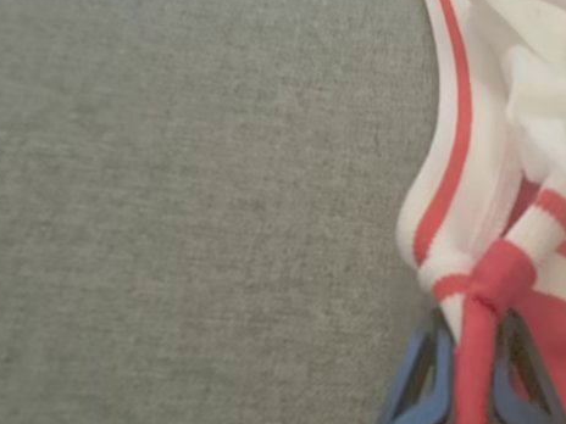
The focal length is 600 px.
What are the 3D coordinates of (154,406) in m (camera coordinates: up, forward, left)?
(-0.034, 0.110, 0.022)

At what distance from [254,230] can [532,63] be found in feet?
0.23

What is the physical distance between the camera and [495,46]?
0.14m

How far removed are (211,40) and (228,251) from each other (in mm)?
60

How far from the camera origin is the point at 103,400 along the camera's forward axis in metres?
0.11

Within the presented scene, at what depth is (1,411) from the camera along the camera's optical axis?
0.369ft

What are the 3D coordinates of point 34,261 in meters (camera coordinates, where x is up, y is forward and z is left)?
(-0.010, 0.127, 0.044)

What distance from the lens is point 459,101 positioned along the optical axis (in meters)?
0.14

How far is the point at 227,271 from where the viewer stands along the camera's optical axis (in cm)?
12.4

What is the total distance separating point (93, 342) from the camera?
0.12 m

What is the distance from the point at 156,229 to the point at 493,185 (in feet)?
0.22

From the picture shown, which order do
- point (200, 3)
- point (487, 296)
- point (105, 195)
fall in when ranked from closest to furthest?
point (487, 296)
point (105, 195)
point (200, 3)

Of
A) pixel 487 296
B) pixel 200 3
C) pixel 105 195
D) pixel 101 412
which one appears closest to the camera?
pixel 487 296

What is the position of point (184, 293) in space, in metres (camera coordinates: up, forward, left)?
(-0.016, 0.122, 0.018)

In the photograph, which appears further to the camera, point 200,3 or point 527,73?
point 200,3

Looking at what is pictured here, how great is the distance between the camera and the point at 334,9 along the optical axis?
16.8cm

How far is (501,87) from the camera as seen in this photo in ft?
0.45

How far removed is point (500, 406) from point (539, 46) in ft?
0.32

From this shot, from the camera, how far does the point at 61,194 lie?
5.32 inches

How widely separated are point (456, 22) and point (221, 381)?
0.11 metres

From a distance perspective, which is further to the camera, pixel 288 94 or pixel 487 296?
pixel 288 94

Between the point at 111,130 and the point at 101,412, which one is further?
the point at 111,130
